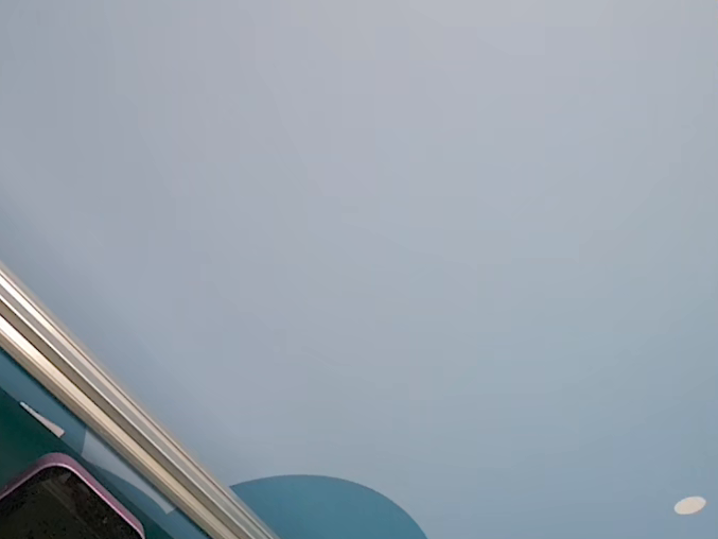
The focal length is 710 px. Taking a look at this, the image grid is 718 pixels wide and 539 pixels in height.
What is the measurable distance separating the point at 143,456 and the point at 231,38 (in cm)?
28.0

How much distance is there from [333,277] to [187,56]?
6.99 inches

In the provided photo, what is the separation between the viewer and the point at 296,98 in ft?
1.438

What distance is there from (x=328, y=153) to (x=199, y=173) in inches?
3.08

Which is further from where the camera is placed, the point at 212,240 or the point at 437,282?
the point at 437,282

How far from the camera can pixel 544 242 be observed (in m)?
0.539

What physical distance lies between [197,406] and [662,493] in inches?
16.71

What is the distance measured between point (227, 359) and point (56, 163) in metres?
0.193

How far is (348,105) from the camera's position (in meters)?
0.450

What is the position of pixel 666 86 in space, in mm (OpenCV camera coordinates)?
(156, -88, 490)

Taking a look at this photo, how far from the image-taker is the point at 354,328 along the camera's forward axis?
0.549m

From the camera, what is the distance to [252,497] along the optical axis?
63.7 cm

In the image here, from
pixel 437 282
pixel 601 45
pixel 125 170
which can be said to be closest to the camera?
pixel 125 170

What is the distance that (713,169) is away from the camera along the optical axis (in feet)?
1.745

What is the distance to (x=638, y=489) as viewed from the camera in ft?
2.360

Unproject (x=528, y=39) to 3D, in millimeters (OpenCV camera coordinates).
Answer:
(80, -110, 454)

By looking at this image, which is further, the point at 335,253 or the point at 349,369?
the point at 349,369

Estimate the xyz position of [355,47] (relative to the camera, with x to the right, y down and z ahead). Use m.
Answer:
(-0.008, -0.110, 0.432)

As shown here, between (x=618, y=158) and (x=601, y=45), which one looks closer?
(x=601, y=45)

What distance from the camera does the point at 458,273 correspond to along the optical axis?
0.538m

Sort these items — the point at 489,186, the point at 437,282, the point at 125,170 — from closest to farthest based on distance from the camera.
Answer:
the point at 125,170
the point at 489,186
the point at 437,282

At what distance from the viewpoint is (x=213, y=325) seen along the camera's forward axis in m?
0.520

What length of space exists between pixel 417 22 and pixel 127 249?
0.209m
